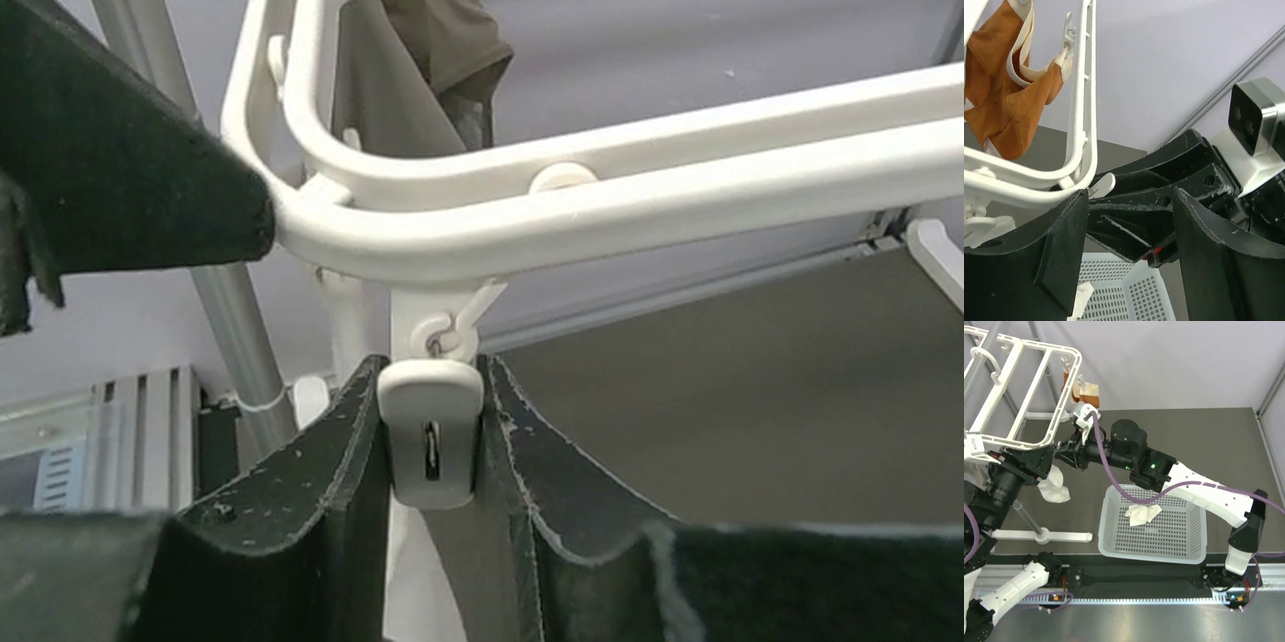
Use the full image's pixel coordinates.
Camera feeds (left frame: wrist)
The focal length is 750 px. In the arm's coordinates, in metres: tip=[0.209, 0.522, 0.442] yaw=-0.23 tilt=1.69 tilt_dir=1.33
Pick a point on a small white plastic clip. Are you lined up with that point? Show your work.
Small white plastic clip: pixel (429, 445)
Going straight down, the gripper lands at: (435, 371)
Error right in the image ≈ 0.000 m
Error up in the image ≈ -0.028 m
Image right, in the arm's axes = (cos(yaw), sin(yaw)) = (cos(-0.23), sin(-0.23)) = (0.974, -0.228)
Image up, in the arm's axes = (-sin(yaw), cos(yaw)) = (0.228, 0.974)
Move = error right × image right + error up × image up = 0.000 × (0.974, -0.228) + (-0.028) × (0.228, 0.974) = (-0.006, -0.027) m
Target = tip + move = (0.209, 0.522) + (-0.006, -0.027) = (0.203, 0.495) m
Distance to move = √((-0.006)² + (-0.027)²) = 0.028 m
Lined up (within 0.02 m)? 0.028 ≥ 0.02, so no
